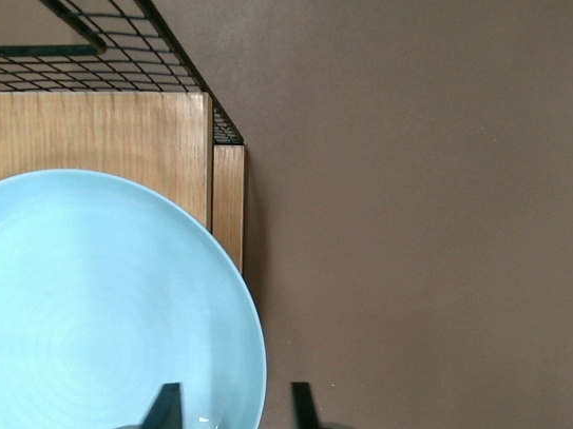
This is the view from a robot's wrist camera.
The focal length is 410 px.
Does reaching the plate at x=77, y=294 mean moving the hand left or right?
Left

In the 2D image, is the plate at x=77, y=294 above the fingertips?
Yes

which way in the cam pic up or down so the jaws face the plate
Up

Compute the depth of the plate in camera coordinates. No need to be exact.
206 mm

